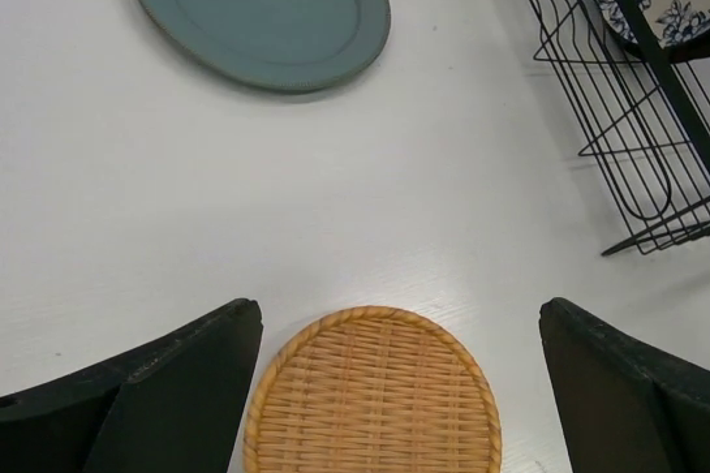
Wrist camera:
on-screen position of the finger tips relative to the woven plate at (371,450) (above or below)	Above.
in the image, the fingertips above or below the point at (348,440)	Above.
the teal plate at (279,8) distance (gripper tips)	39.2 centimeters.
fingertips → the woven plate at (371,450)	22.2 centimeters.
